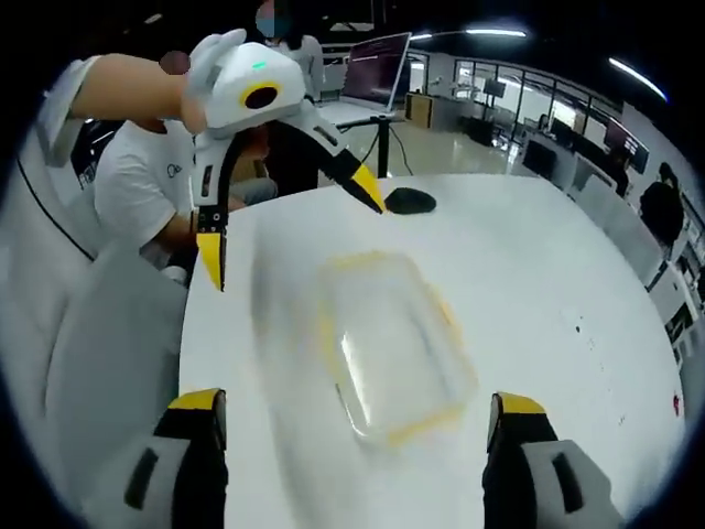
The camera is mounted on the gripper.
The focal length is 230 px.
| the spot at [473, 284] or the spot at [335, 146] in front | The spot at [335, 146] |
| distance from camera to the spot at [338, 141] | 18.2cm |
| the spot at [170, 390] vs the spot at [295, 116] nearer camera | The spot at [295, 116] |
